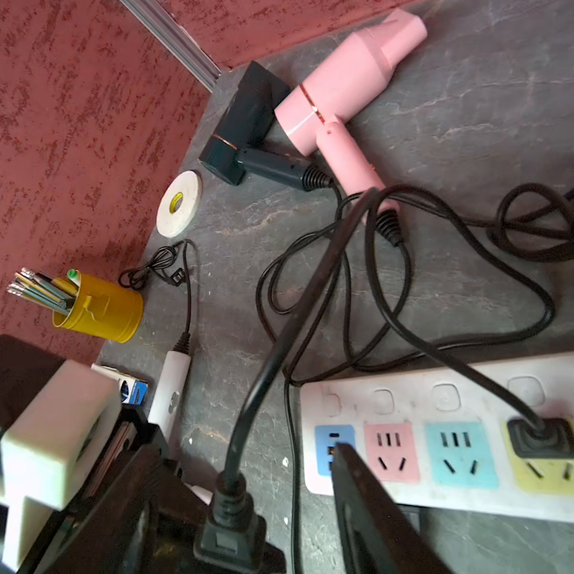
Prompt: The gripper stays where it is. In which sideways direction in the picture should the free pink socket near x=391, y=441 be moved to line up with it?
Response: left

Prompt: From the gripper, is the power strip toward the right or left edge of the image?
Response: right

